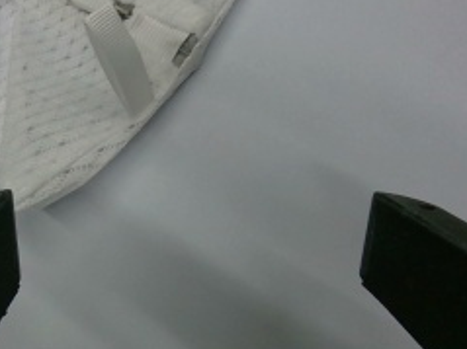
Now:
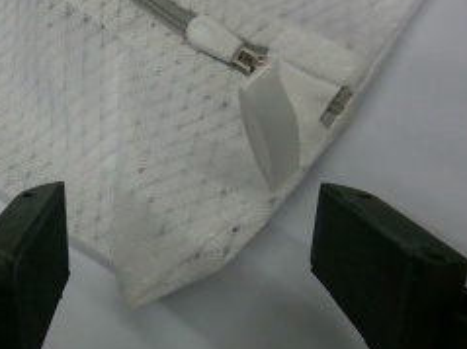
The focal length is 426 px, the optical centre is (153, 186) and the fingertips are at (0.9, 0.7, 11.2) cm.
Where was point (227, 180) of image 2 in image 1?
[97, 112]
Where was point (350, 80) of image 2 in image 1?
[196, 28]
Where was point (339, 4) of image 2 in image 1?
out of view
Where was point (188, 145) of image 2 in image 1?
[66, 86]
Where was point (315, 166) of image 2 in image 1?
[171, 100]
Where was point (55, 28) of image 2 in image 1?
out of view
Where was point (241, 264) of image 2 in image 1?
[110, 189]
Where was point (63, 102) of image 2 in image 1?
out of view
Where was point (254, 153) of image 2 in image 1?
[113, 86]
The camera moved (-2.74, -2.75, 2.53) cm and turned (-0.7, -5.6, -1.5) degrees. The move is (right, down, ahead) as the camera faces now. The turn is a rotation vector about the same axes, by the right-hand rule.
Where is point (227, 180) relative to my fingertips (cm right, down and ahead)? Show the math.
Same point in image 1: (97, 112)
Lens distortion: small
Corrected for the turn = (97, 112) rotated by (0.7, 5.6, 1.5) degrees = (141, 106)
Disparity in x = 141 - 227 = -86 px
Pixels from centre = 141 - 153 = -12 px
Depth = (focal length * move right - pixels from centre * move ahead) / disparity = (426 * (-2.74) - (-12) * 2.53) / (-86) = (-1167.24 - (-30.36)) / (-86) = -1136.88 / (-86) = 13.2 cm
Right of the camera = (x - centre x) * depth / focal length = (227 - 153) * 13.2 / 426 = 2.3 cm
Down from the camera = (y - centre y) * depth / focal length = (180 - 186) * 13.2 / 426 = -0.2 cm
From the fingertips = (right, down, depth) - fingertips = (2.3, -0.2, 13.2) - (0.9, 0.7, 11.2) = (1.4, -0.9, 2.0) cm
Between the fingers? no
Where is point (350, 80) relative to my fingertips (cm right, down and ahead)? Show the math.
Same point in image 1: (196, 28)
Lens distortion: small
Corrected for the turn = (196, 28) rotated by (0.7, 5.6, 1.5) degrees = (243, 21)
Disparity in x = 243 - 350 = -107 px
Pixels from centre = 243 - 153 = 90 px
Depth = (focal length * move right - pixels from centre * move ahead) / disparity = (426 * (-2.74) - 90 * 2.53) / (-107) = (-1167.24 - 227.7) / (-107) = -1394.94 / (-107) = 13.0 cm
Right of the camera = (x - centre x) * depth / focal length = (350 - 153) * 13.0 / 426 = 6.0 cm
Down from the camera = (y - centre y) * depth / focal length = (80 - 186) * 13.0 / 426 = -3.2 cm
From the fingertips = (right, down, depth) - fingertips = (6.0, -3.2, 13.0) - (0.9, 0.7, 11.2) = (5.1, -3.9, 1.8) cm
Between the fingers? no
